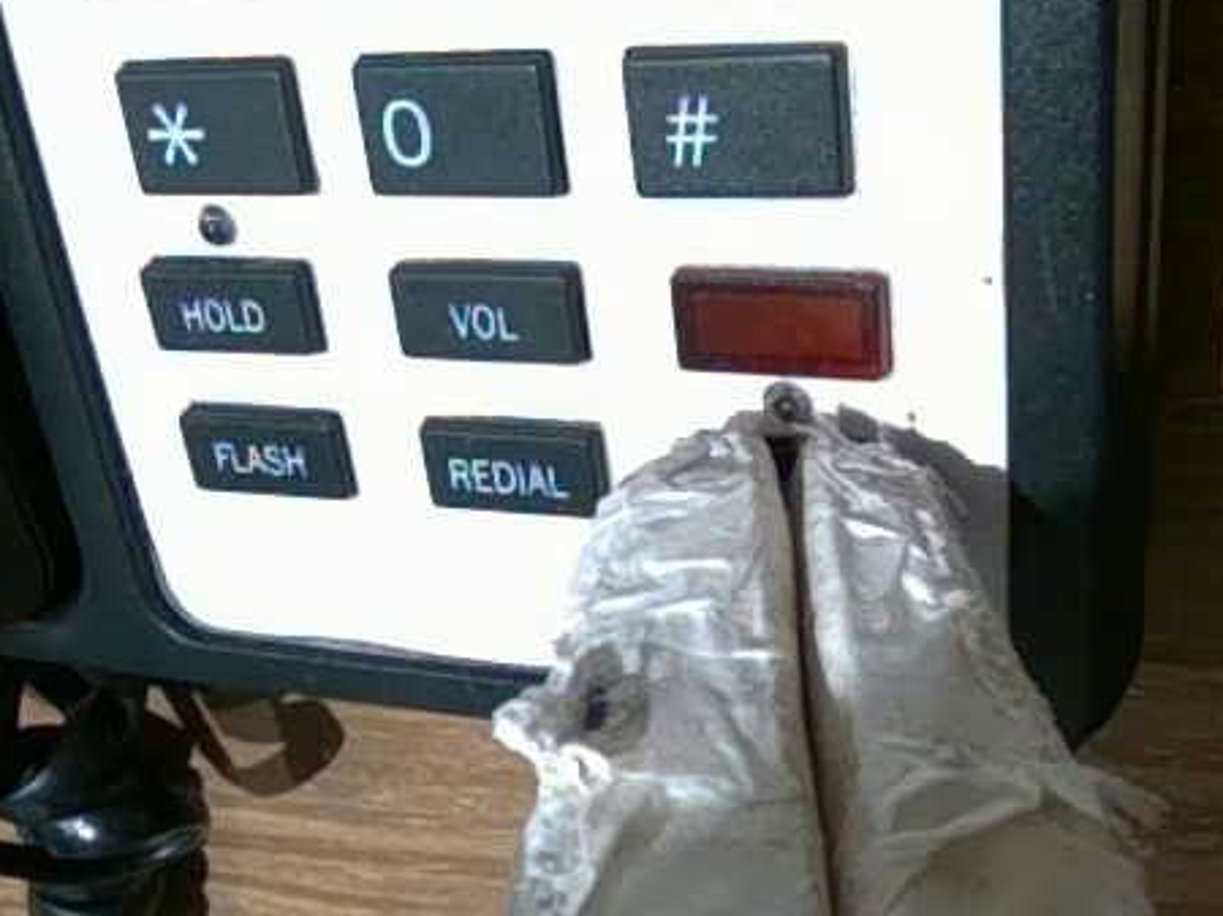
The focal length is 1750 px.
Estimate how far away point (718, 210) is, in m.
0.11
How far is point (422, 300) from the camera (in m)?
0.12
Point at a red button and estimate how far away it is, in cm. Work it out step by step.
Position in the image: (784, 324)
Opposite edges: (674, 320), (889, 325)
Span in pixels = sqrt((889 - 674)**2 + (325 - 320)**2) = 215 px
Actual span ~ 1.4 cm
Distance = focal length * actual span / span in pixels = 1750 * 1.4 / 215 = 11.4 cm
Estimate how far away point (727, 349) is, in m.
0.12
